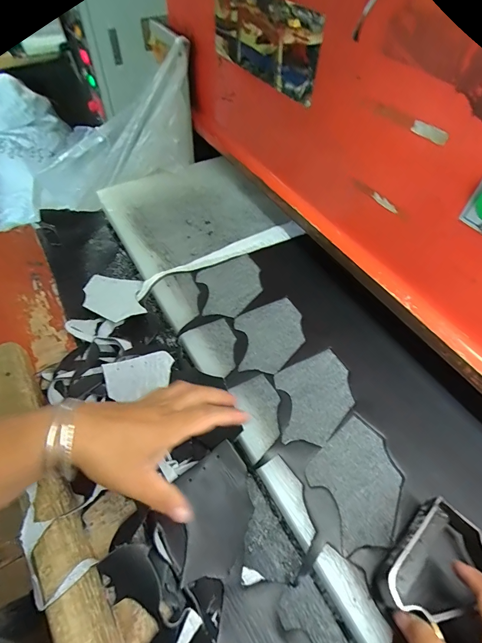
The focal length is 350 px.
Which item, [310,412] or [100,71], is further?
[100,71]

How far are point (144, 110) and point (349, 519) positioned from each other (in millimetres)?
782

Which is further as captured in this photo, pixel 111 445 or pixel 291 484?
pixel 291 484

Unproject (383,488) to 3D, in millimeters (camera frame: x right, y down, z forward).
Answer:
(161, 188, 392)

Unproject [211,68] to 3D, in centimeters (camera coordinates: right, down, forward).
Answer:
(-6.1, -52.8, 72.8)

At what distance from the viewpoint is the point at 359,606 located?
32.8 cm

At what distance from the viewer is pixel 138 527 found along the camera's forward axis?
0.37m

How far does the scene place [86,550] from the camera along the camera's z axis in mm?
351

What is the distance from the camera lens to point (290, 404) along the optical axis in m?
0.45

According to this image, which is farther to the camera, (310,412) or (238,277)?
(238,277)

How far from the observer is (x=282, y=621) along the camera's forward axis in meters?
0.35

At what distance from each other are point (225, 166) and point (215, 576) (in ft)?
2.29

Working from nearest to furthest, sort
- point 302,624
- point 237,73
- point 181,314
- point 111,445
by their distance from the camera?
1. point 111,445
2. point 302,624
3. point 181,314
4. point 237,73

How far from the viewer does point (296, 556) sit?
382 mm

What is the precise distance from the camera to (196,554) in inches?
14.22

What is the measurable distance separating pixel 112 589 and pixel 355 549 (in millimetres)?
247

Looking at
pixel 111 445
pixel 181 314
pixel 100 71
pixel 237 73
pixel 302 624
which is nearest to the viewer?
pixel 111 445

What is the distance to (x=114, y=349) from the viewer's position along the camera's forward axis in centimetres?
50.4

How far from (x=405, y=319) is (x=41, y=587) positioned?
0.49m

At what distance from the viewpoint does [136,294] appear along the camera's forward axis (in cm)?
57.0

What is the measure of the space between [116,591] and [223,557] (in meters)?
0.11

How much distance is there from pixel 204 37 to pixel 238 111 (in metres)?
0.15

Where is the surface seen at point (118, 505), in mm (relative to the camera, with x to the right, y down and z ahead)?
(-137, 205, 387)
